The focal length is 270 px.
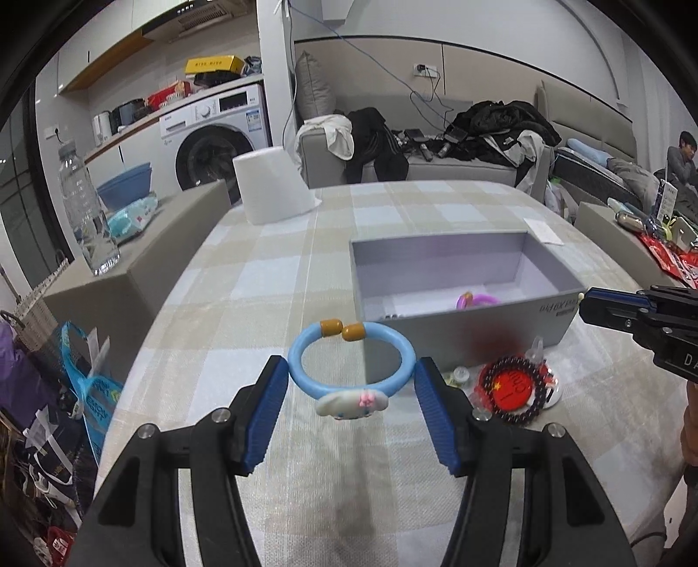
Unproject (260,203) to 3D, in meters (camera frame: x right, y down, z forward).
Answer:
(-0.146, -0.154, 0.405)

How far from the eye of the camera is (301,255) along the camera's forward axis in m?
0.332

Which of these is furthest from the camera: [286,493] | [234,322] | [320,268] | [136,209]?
[136,209]

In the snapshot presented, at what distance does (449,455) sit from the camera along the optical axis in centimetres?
6.7

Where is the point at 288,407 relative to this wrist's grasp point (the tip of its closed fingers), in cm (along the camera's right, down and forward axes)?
(-4.3, 4.2, 4.4)

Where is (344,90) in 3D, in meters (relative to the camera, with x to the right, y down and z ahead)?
(-0.028, -1.333, 1.349)

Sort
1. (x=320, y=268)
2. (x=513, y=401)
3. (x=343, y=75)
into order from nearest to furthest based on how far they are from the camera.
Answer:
(x=513, y=401)
(x=320, y=268)
(x=343, y=75)

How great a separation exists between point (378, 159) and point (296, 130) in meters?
0.457

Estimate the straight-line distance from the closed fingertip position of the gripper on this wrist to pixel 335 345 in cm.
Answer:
8.7

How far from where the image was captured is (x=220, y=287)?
293 mm

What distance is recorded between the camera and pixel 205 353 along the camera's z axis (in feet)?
0.708

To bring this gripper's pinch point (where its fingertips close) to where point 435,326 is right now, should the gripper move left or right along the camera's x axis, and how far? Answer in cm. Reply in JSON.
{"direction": "right", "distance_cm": 5.1}

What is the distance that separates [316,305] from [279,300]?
4.0 centimetres

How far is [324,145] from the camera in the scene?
1.002m

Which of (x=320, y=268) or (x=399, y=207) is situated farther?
(x=399, y=207)

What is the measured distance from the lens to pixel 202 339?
22.9 cm

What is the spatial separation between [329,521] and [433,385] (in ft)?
0.338

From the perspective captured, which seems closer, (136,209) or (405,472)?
(405,472)

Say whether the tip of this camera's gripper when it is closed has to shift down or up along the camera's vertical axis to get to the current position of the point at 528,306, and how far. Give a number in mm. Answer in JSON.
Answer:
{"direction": "up", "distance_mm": 29}

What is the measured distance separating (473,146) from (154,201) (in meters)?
1.420

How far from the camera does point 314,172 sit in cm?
108.8

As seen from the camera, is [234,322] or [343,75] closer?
[234,322]

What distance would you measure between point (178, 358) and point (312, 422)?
0.146 meters

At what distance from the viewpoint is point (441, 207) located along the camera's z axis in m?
0.428

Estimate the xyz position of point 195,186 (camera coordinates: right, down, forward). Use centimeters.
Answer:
(-84.2, -61.1, 120.7)

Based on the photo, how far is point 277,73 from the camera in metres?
0.930

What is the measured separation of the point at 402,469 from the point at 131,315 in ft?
1.320
